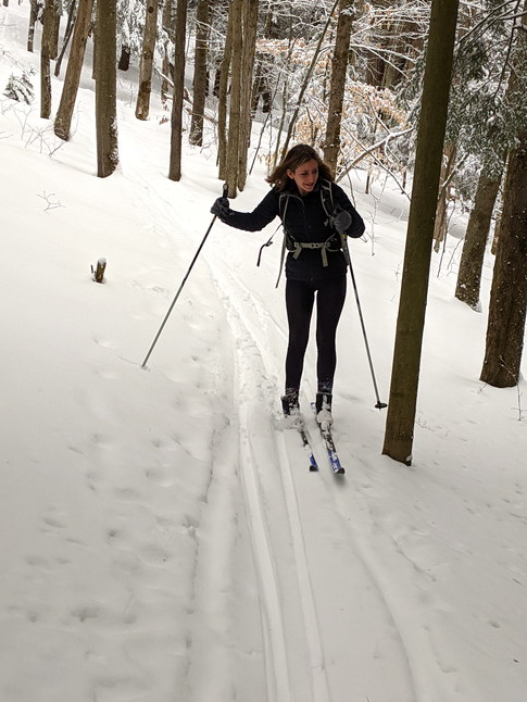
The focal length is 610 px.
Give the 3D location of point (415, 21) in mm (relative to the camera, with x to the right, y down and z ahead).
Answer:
(3768, -8164, 15072)

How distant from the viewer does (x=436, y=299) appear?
11.8 meters

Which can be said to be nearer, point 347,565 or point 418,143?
point 347,565

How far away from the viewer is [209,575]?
3.31m

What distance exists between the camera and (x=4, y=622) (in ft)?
8.26

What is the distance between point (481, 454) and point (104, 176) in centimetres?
953

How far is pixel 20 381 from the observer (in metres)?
4.33

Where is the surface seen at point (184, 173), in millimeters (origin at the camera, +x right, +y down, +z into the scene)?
(-2367, -5302, 18224)

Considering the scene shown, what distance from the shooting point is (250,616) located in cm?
307

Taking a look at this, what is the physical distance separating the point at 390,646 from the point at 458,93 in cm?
585

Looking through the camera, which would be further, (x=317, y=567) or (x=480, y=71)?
(x=480, y=71)

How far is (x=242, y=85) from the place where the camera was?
15565mm

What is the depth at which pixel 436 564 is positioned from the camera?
383cm

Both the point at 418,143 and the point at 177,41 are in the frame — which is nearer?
the point at 418,143

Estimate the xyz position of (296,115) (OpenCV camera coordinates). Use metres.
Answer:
(0.92, -6.64, 17.21)

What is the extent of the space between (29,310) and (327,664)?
4.06 metres

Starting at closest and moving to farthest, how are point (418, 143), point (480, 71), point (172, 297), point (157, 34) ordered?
point (418, 143) → point (480, 71) → point (172, 297) → point (157, 34)

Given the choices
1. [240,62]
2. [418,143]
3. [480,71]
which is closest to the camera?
[418,143]

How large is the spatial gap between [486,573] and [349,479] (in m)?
1.17

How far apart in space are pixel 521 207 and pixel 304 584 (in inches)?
245

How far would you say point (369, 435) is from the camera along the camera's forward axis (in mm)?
5710

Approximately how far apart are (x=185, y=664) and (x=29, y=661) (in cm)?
66

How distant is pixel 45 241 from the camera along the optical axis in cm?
754
